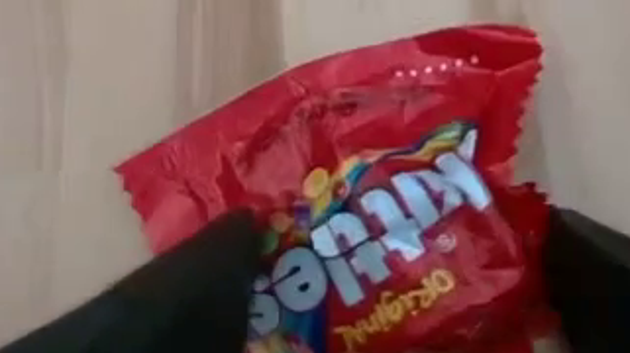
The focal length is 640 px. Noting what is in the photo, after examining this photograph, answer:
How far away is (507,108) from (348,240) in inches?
1.21

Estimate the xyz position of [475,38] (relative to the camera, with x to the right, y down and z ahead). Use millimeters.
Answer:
(24, -21, 93)

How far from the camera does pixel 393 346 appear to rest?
0.303ft

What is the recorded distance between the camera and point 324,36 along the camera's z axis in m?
0.105

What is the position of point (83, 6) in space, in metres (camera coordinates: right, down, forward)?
(-0.041, -0.030, 0.112)

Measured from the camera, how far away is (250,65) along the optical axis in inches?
4.20

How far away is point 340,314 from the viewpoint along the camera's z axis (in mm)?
94

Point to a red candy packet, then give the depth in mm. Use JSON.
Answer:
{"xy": [381, 187], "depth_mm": 94}

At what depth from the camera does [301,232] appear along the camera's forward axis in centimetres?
9.6

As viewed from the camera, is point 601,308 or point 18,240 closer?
point 601,308

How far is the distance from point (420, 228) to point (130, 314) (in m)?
0.043

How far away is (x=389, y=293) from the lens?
0.303ft

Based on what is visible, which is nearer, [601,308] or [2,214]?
[601,308]

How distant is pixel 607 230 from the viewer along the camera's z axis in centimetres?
9.3

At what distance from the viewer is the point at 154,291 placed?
0.246ft

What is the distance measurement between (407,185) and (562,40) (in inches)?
1.40

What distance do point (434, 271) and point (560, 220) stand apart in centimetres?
2.1
